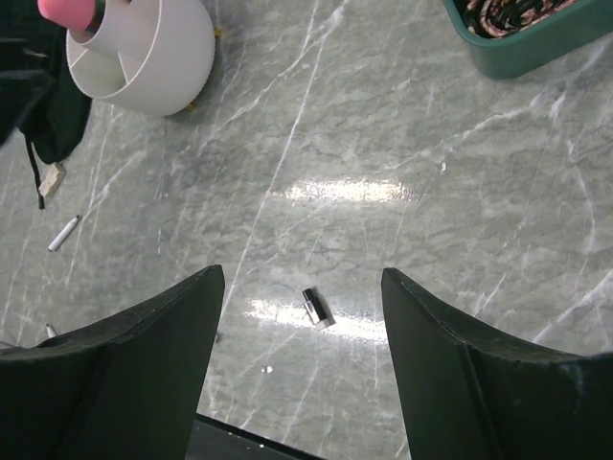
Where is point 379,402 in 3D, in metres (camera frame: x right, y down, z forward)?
(0.060, 0.158, 0.338)

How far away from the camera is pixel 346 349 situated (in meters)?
0.354

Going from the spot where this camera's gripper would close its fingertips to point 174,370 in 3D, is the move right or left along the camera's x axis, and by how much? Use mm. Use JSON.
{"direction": "left", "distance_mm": 31}

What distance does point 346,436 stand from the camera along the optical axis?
0.352 metres

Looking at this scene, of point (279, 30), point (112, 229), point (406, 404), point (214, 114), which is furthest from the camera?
point (112, 229)

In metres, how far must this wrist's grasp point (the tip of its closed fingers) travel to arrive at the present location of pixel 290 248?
0.236

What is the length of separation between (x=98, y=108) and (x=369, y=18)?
0.408 metres

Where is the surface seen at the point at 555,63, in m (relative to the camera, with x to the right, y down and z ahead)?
(0.184, -0.125, 0.283)

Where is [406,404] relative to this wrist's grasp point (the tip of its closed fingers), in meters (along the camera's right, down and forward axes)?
(0.032, 0.033, -0.040)

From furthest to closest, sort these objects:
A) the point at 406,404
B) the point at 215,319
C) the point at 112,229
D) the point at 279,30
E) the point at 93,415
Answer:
the point at 112,229, the point at 279,30, the point at 215,319, the point at 406,404, the point at 93,415

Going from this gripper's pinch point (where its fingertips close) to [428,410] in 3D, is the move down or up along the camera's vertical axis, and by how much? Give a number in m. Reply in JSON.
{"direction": "down", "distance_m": 0.024}

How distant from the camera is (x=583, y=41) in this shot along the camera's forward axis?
267mm

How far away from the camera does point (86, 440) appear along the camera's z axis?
0.217ft

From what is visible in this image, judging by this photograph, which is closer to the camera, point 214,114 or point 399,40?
point 399,40

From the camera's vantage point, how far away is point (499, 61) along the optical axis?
0.851ft

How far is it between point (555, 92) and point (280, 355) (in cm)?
33.6

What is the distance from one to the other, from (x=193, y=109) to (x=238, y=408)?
0.348 meters

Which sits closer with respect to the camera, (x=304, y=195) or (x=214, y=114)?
(x=304, y=195)

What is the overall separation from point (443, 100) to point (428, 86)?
0.062 feet

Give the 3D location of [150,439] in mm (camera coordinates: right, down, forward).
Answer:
(-38, 49, 86)

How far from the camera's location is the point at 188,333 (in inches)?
4.31

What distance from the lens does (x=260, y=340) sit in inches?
15.70

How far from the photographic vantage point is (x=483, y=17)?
25.3 cm

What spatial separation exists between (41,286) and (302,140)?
19.88 inches

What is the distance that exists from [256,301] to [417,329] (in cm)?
32.2

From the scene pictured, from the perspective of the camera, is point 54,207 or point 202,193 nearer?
point 202,193

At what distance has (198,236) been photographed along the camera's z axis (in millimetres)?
442
